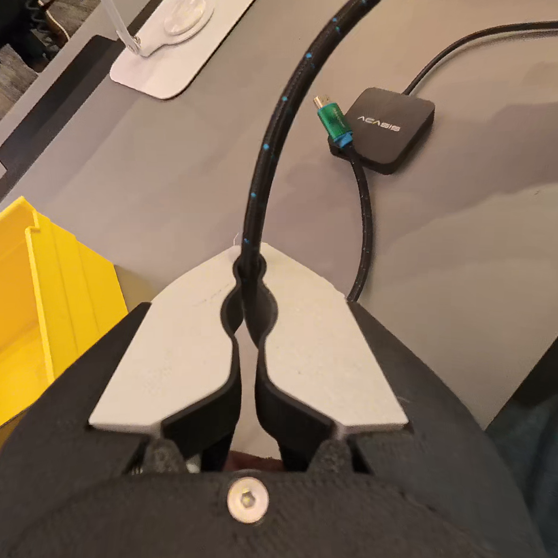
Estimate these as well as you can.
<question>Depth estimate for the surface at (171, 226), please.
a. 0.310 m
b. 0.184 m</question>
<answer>a</answer>
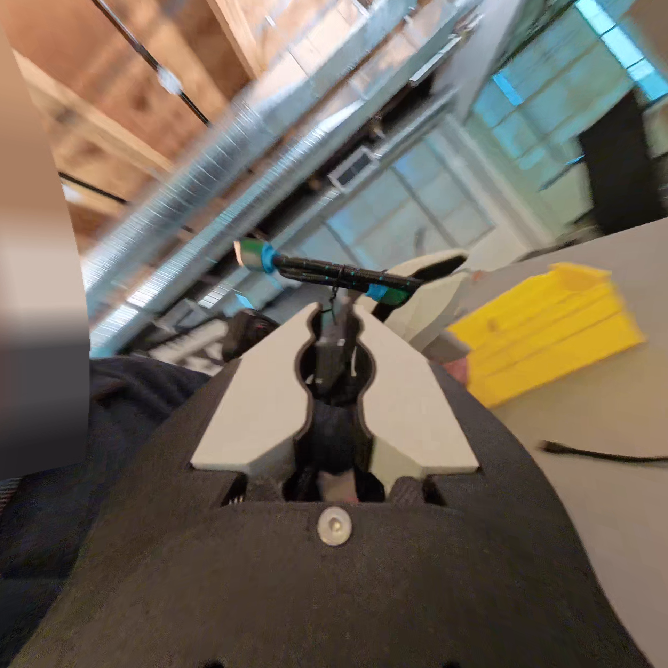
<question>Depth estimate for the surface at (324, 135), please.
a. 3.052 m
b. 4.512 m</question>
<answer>a</answer>
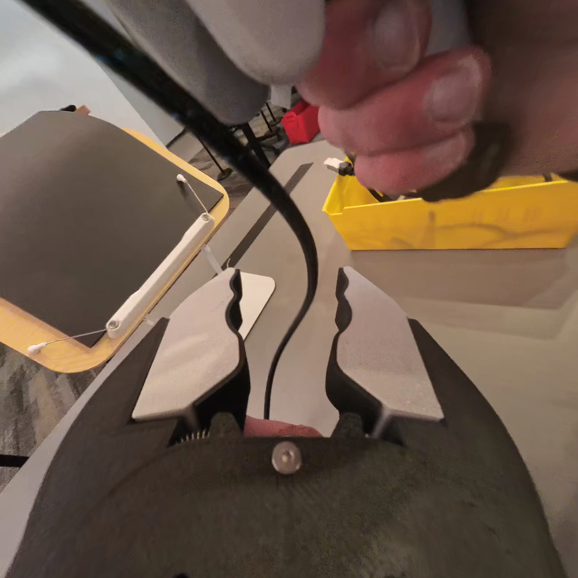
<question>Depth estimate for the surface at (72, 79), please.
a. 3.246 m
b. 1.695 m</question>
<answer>a</answer>
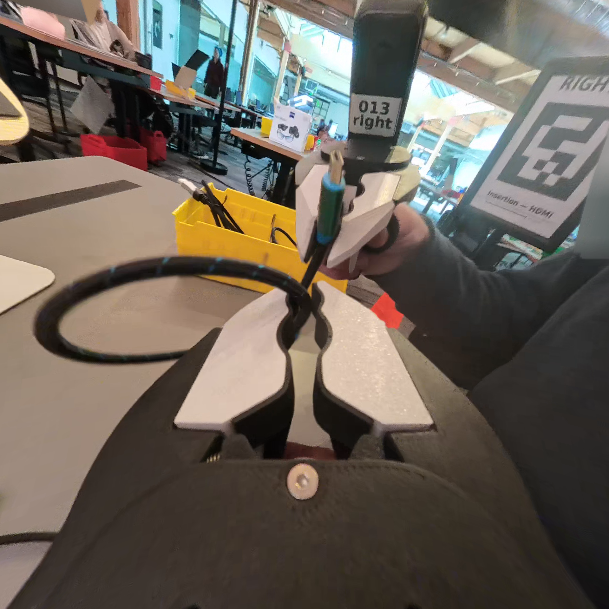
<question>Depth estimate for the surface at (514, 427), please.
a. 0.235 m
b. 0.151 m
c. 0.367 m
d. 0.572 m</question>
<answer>a</answer>
